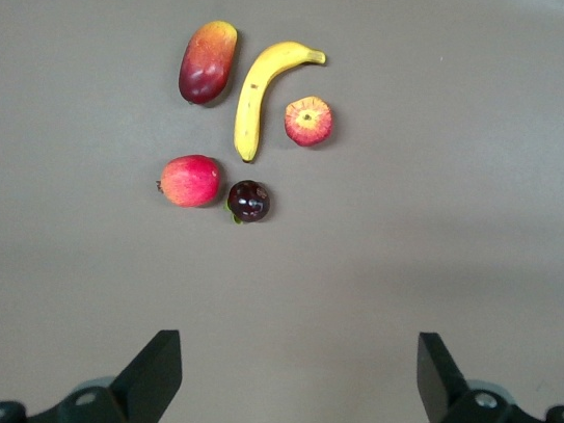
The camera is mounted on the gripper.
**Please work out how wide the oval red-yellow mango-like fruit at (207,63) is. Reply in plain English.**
6.3 centimeters, roughly.

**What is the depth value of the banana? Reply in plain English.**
Roughly 56.4 centimeters.

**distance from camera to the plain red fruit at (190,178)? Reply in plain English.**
Approximately 54.8 centimeters.

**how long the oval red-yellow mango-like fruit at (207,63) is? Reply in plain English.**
11.8 centimeters or so.

